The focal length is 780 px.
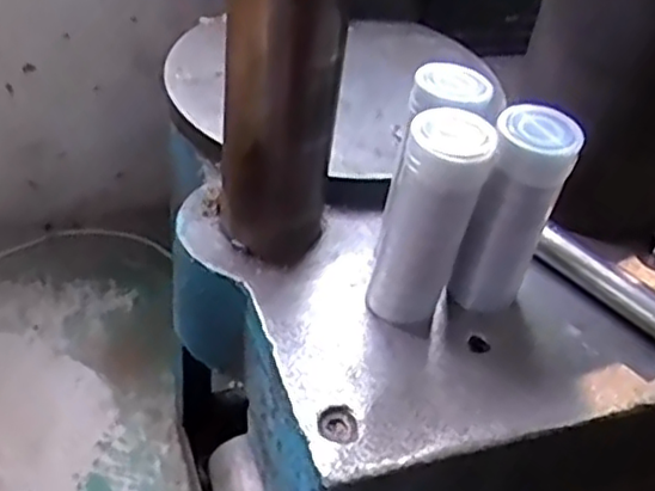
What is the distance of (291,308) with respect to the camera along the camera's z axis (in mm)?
449

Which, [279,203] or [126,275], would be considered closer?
[279,203]

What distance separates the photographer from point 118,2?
0.975 metres

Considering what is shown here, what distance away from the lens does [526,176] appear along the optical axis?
15.20 inches

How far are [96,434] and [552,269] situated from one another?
1.965 feet

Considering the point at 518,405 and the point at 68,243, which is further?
the point at 68,243

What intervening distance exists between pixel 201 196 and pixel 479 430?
23.8 cm

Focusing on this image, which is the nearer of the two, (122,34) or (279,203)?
(279,203)

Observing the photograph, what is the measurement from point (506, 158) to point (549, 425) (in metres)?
0.141

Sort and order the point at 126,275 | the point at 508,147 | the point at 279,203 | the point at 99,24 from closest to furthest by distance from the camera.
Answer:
the point at 508,147, the point at 279,203, the point at 99,24, the point at 126,275

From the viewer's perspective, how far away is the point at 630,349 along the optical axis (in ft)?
1.483

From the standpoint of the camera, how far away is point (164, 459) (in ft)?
2.861

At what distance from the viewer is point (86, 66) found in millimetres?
1009

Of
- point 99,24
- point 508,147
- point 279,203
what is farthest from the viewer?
point 99,24

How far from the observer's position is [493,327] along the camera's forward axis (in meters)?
0.451

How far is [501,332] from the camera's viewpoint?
0.450 meters

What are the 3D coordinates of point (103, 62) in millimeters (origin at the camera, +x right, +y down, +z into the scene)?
(-293, -239, 1017)

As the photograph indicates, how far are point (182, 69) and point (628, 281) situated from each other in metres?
0.355

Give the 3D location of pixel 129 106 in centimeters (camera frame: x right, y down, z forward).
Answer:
(-27.3, -19.1, 107.3)

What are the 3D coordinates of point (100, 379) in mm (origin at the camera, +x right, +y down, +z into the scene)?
(-275, 163, 942)

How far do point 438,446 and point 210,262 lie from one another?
176 millimetres

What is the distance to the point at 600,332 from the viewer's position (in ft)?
1.515

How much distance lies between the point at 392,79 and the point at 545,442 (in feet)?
1.111
